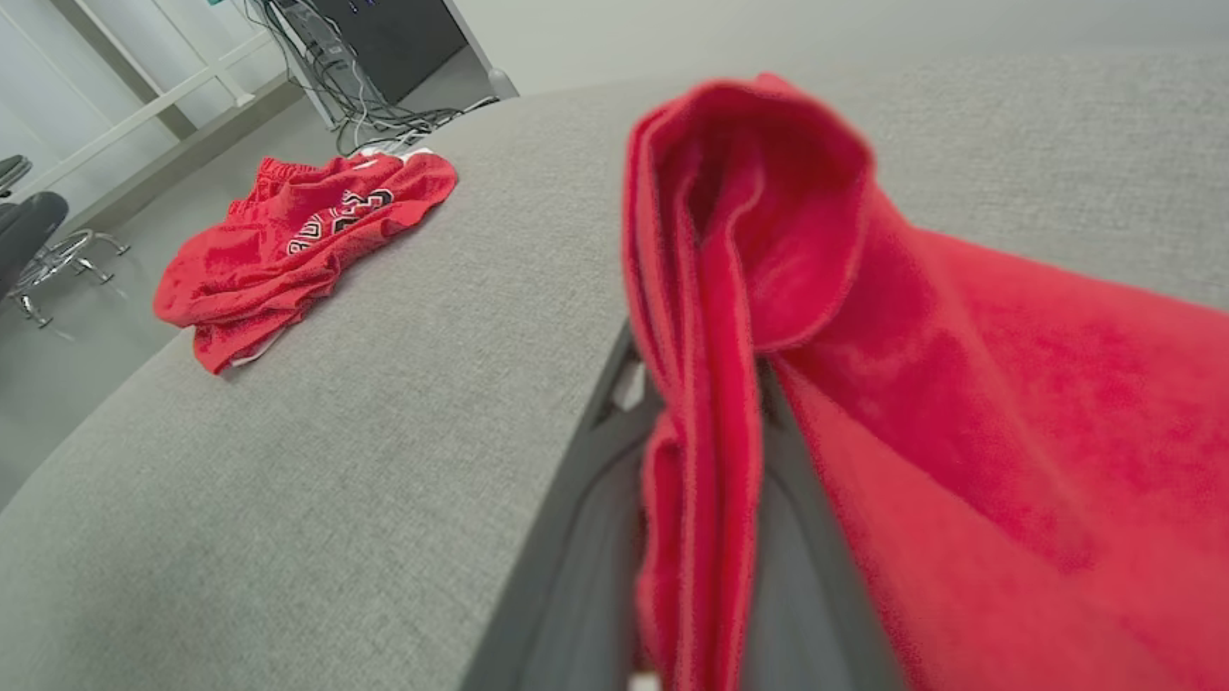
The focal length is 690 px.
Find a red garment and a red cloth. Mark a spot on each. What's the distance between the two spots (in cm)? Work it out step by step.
Red garment: pixel (1139, 482), depth: about 13.5 cm
Red cloth: pixel (349, 210), depth: about 40.7 cm
Difference across the image: about 30.6 cm
Depth difference = 40.7 - 13.5 = 27.2 cm
Total distance = sqrt(difference across the image^2 + depth difference^2) = sqrt(30.6^2 + 27.2^2) = 40.9 cm
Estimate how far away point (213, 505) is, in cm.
28.3
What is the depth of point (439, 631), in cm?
18.9
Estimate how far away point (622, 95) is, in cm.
47.8
